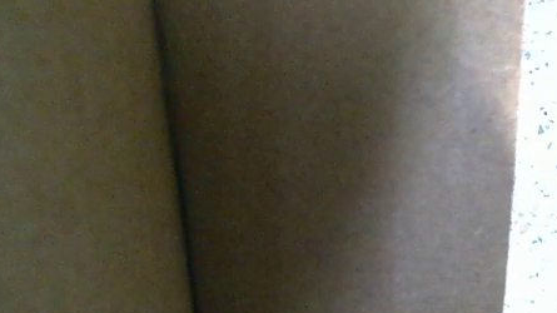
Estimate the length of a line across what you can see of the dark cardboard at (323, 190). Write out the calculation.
Actual size ≈ 3.6 cm
Opposite edges: (184, 190), (511, 190)
Size in pixels = 511 - 184 = 327 px
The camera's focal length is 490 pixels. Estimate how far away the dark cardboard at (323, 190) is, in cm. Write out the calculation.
Depth = focal length × actual size / size in pixels = 490 × 3.6 / 327 = 5.4 cm
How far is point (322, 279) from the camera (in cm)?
5.6
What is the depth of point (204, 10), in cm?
5.0
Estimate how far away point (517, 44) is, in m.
0.049
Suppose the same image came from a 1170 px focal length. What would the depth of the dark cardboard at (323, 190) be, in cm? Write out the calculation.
Depth = focal length × actual size / size in pixels = 1170 × 3.6 / 327 = 12.9 cm
